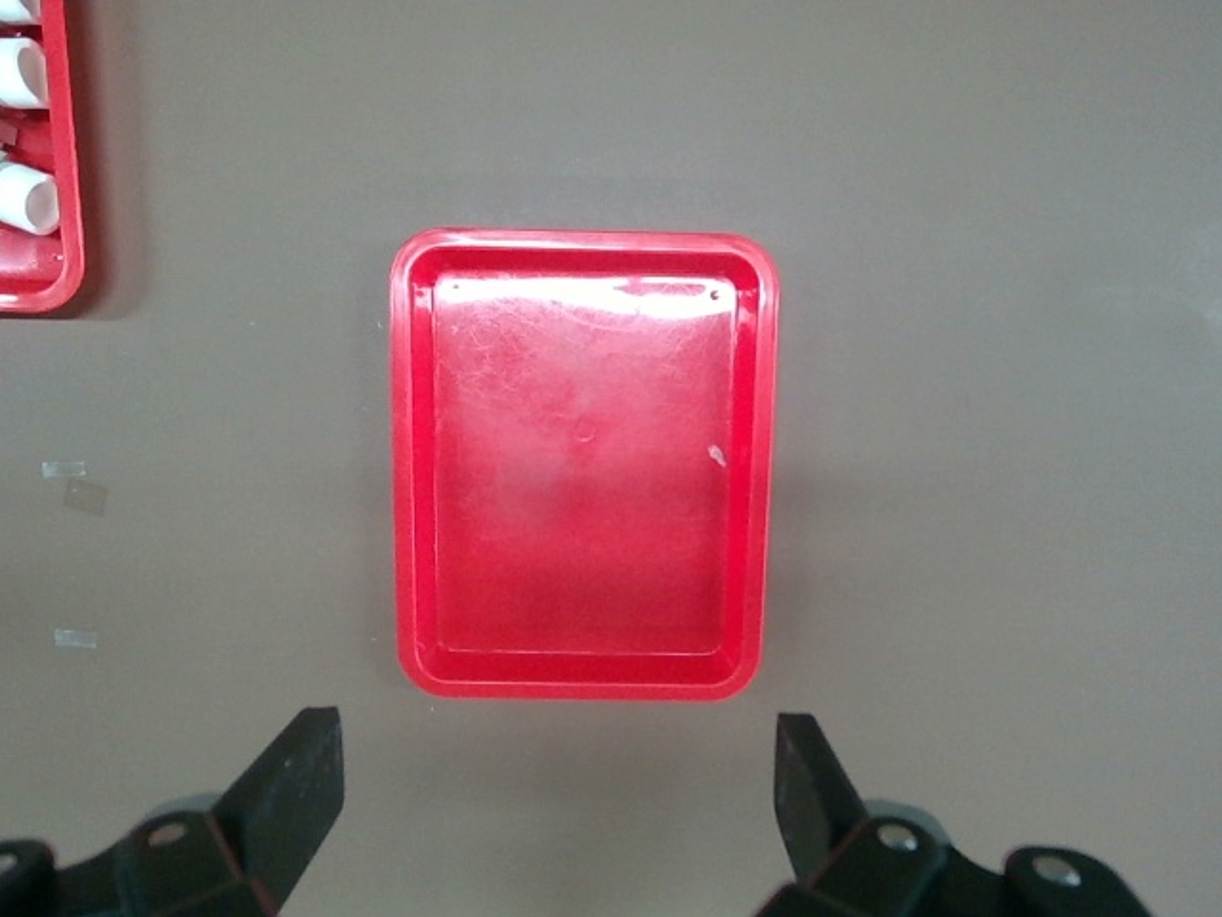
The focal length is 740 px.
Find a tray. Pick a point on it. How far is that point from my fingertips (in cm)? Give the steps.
Where the fingertips would meet: pixel (567, 730), depth ~ 16.4 cm
Tray: pixel (583, 377), depth ~ 53.9 cm
Ahead = object depth - fingertip depth = 53.9 - 16.4 = 37.5 cm
Right of the fingertips ~ -1.3 cm
Down from the fingertips ~ -12.1 cm
Total distance = sqrt(ahead**2 + right**2 + down**2) = sqrt(37.5**2 + (-1.3)**2 + (-12.1)**2) = 39.4 cm
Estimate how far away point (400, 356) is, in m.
0.507
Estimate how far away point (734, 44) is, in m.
0.510
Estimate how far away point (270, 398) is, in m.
0.541
